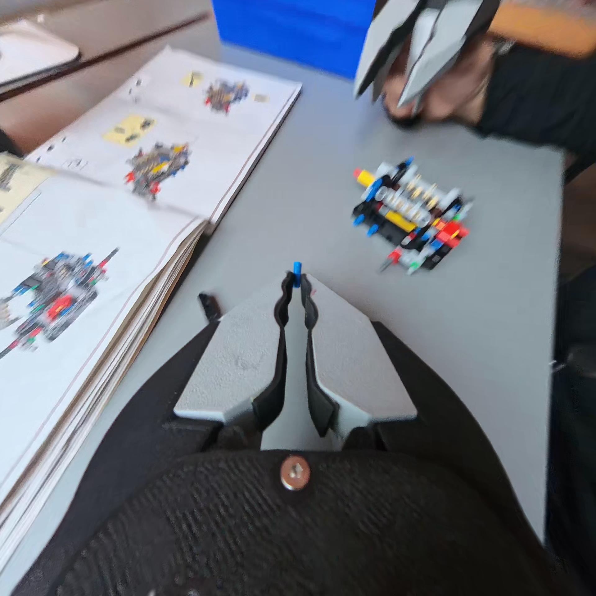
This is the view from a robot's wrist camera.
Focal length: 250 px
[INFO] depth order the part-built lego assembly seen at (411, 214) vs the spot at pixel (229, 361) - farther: the part-built lego assembly seen at (411, 214)
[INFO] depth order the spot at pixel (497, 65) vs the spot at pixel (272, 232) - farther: the spot at pixel (497, 65)
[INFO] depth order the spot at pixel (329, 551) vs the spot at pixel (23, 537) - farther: the spot at pixel (23, 537)
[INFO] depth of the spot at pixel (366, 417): 64 millimetres
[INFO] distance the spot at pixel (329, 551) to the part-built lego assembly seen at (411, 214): 212 millimetres
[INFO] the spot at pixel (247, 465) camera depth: 51 millimetres
